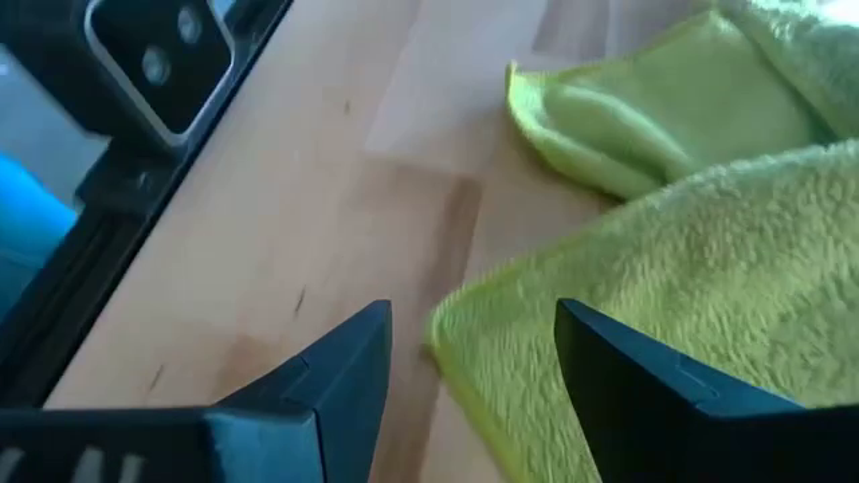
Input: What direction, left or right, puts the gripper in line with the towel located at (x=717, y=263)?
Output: right
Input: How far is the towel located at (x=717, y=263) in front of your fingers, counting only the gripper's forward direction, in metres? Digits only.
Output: 0.017
